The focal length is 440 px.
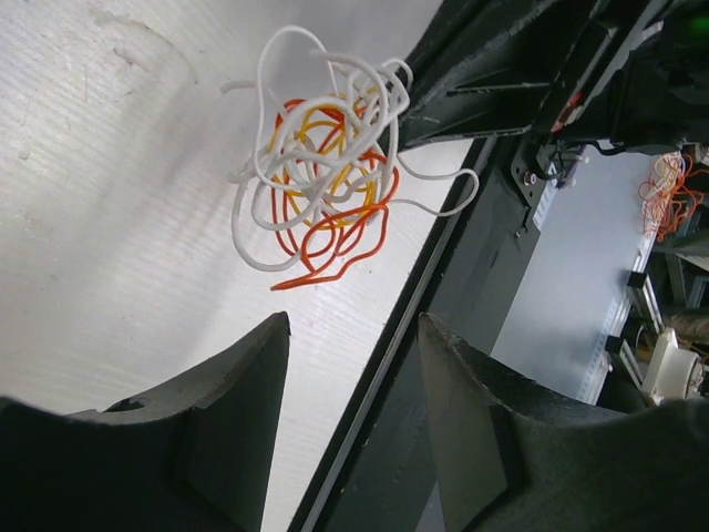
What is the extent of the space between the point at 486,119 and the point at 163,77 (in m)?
0.15

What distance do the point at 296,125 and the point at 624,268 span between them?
744mm

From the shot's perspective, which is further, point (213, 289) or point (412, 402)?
point (412, 402)

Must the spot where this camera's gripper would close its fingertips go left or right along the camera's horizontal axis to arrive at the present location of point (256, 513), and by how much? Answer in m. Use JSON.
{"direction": "left", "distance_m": 0.023}

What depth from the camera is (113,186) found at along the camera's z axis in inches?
7.41

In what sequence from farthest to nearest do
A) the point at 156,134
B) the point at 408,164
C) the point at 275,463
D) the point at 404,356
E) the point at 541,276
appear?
the point at 541,276 → the point at 404,356 → the point at 408,164 → the point at 275,463 → the point at 156,134

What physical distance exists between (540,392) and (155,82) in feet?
0.65

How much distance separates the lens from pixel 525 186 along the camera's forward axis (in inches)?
16.98

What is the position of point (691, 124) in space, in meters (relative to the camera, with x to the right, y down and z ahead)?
(0.259, -0.115, 0.333)

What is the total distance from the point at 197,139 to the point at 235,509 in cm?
17.5

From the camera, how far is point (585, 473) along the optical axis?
0.157ft

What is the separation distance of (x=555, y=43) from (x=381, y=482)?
1.110ft

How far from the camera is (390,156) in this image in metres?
0.17

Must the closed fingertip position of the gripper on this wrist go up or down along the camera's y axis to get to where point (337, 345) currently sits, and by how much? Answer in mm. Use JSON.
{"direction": "down", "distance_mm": 33}

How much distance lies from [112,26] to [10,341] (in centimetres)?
13.5

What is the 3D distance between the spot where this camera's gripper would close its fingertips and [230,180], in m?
0.11

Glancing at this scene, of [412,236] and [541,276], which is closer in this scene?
[412,236]

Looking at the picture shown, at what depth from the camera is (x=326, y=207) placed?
17.7 cm

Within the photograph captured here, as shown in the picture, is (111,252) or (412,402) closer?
(111,252)

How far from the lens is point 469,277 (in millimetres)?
401

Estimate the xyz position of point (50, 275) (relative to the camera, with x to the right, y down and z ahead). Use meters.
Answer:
(-0.127, 0.001, 0.178)

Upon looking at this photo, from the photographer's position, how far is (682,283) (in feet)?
14.77

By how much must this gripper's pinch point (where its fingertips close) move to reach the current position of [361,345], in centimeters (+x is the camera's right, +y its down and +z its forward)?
(0.5, 3.6, 17.2)

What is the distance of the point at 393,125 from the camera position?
16.7 centimetres

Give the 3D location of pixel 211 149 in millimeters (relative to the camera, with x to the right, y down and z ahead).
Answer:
(-73, -61, 215)

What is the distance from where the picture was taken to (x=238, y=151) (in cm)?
22.5

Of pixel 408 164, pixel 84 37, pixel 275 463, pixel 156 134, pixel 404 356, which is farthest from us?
pixel 404 356
